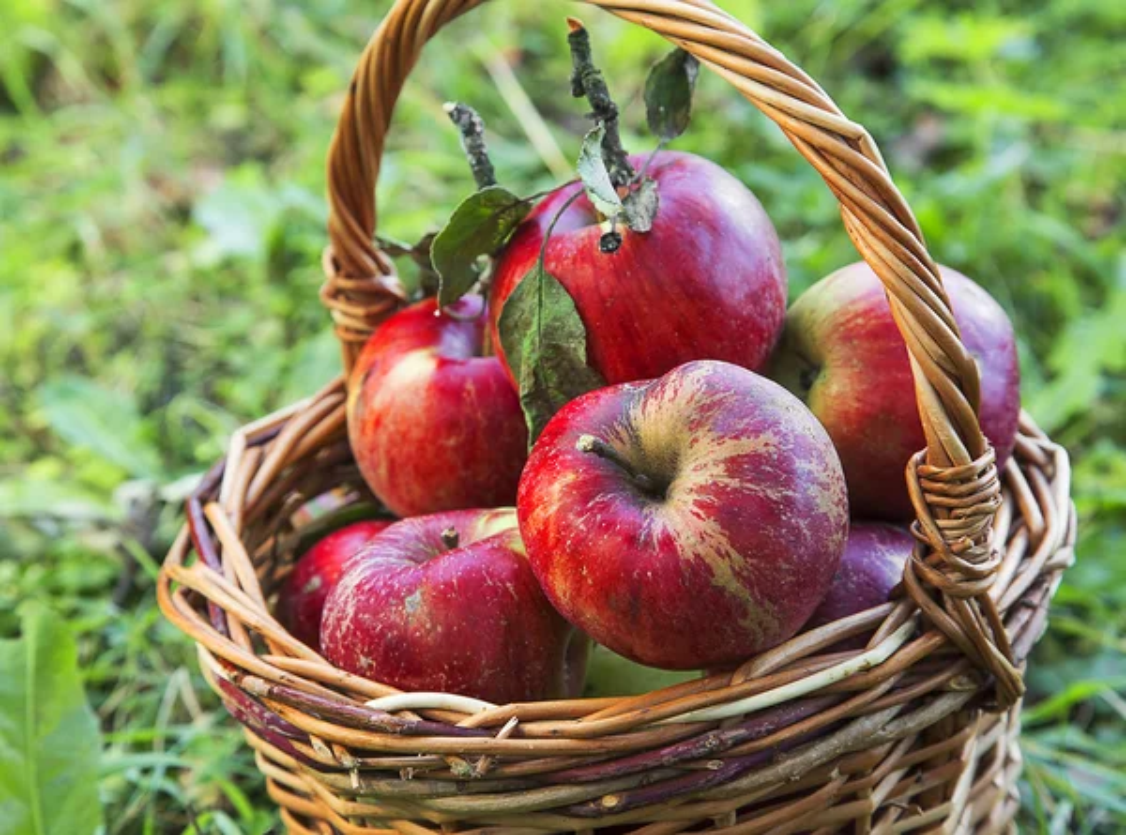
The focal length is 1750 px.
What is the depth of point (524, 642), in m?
0.429
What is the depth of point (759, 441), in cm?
40.2
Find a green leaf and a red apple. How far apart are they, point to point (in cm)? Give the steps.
Green leaf: pixel (545, 348), depth ≈ 45.3 cm
Red apple: pixel (685, 516), depth ≈ 40.0 cm
Difference across the image ≈ 5.2 cm
Depth difference = 45.3 − 40.0 = 5.3 cm
Total distance = √(difference across the image² + depth difference²) = √(5.2² + 5.3²) = 7.4 cm
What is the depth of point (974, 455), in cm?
40.7
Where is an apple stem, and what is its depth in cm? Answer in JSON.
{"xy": [597, 100], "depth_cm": 46.0}
